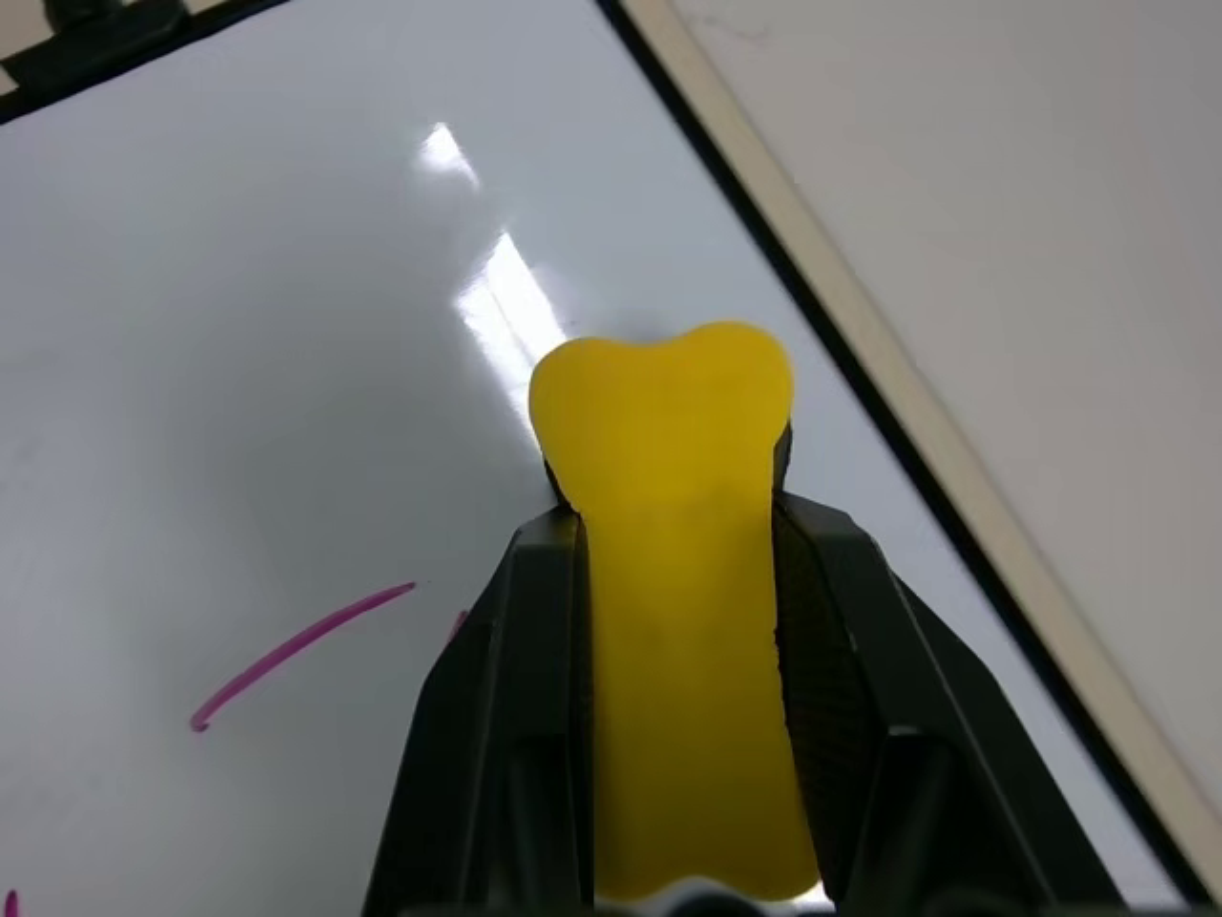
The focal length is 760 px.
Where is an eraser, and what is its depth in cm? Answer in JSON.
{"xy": [669, 575], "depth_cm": 8.9}
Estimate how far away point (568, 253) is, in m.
0.131
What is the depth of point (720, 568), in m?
0.089
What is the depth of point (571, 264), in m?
0.130
